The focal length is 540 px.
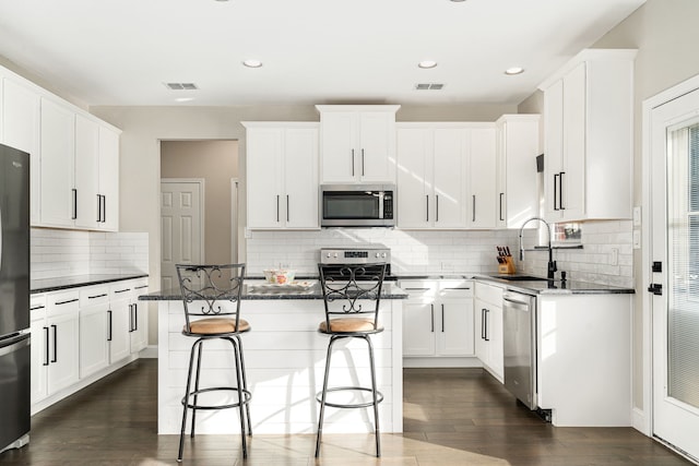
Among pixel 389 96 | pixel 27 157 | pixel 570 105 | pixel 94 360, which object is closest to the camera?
pixel 27 157

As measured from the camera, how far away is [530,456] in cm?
304

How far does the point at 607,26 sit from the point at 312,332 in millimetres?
2906

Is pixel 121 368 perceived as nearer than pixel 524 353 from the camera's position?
No

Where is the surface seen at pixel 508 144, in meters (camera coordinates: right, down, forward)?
(1.55, -0.87, 5.30)

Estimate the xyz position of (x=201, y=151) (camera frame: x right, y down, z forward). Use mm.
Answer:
(-2009, -1112, 7359)

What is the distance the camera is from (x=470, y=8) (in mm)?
3453

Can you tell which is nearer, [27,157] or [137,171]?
[27,157]

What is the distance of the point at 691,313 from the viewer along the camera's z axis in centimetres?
296

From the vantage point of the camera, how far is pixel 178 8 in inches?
135

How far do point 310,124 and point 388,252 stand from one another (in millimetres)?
1540

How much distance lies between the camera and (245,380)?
3361 millimetres

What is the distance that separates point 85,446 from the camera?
3227 mm

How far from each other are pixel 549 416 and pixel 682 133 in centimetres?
195

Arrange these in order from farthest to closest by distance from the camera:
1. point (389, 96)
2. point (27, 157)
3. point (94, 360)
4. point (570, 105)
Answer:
1. point (389, 96)
2. point (94, 360)
3. point (570, 105)
4. point (27, 157)

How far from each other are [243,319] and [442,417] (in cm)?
155

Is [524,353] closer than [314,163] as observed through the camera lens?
Yes

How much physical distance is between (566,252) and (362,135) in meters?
2.20

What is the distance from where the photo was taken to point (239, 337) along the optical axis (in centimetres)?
325

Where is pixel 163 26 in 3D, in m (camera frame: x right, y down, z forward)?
(-1.28, -1.42, 3.73)

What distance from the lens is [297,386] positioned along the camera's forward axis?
3406 millimetres

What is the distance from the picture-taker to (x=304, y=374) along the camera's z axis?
3.41 m

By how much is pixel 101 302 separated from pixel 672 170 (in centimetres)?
440
